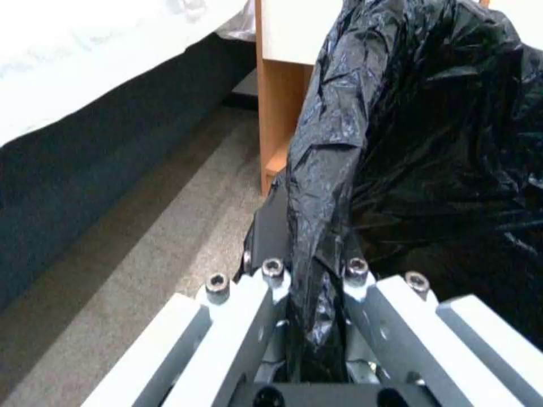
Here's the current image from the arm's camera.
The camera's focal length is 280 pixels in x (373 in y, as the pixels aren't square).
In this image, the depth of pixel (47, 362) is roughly 47.6 cm.
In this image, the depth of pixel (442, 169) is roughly 19.1 cm.
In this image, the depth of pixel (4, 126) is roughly 25.4 cm.
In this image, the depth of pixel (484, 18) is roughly 15.0 cm.
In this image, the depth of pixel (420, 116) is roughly 17.7 cm.
